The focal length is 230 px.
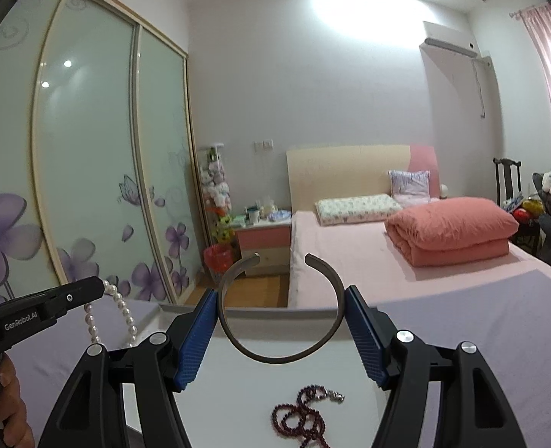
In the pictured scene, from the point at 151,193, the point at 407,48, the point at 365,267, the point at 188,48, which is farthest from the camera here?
the point at 188,48

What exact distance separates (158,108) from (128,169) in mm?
611

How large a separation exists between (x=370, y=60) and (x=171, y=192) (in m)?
2.156

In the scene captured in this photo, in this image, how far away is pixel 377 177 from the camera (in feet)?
6.320

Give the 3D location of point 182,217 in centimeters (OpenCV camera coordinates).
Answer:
(-77.4, -5.7, 185.7)

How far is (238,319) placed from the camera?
11.88 inches

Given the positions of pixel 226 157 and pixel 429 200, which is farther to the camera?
pixel 226 157

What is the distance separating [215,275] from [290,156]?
120.1 centimetres

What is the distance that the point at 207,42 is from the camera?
1.808 metres

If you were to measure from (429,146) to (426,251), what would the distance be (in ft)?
4.930

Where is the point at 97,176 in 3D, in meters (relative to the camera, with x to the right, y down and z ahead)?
(-0.938, -0.256, 0.954)

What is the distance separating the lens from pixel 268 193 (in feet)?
7.034

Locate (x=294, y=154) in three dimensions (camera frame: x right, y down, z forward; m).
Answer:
(0.167, -0.604, 1.988)

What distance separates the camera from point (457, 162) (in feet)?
5.984

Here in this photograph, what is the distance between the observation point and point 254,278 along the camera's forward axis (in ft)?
6.428

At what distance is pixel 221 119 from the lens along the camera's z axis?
2014 millimetres

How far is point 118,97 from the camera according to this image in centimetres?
105.2

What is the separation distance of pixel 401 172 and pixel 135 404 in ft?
7.214

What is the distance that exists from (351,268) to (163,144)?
1.568 m

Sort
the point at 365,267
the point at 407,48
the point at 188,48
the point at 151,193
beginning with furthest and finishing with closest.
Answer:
the point at 188,48 > the point at 407,48 > the point at 151,193 > the point at 365,267

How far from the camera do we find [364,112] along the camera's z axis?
1.859 m

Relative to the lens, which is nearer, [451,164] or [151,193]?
[151,193]

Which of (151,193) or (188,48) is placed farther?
(188,48)
